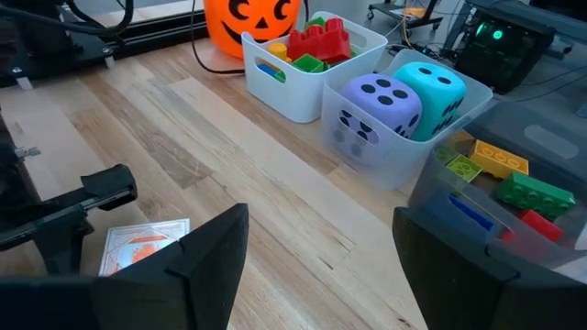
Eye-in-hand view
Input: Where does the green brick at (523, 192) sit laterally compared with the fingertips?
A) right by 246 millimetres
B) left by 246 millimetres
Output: A) right by 246 millimetres
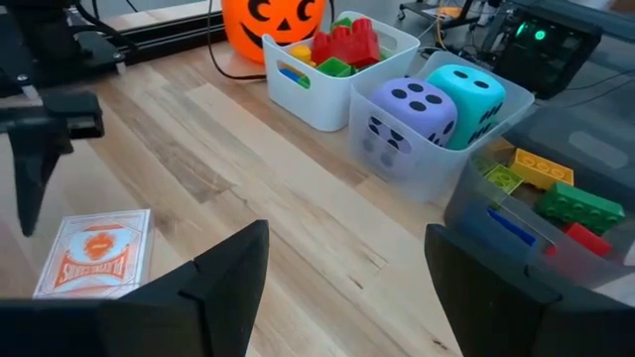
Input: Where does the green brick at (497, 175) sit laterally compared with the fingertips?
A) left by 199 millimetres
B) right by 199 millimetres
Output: B) right by 199 millimetres
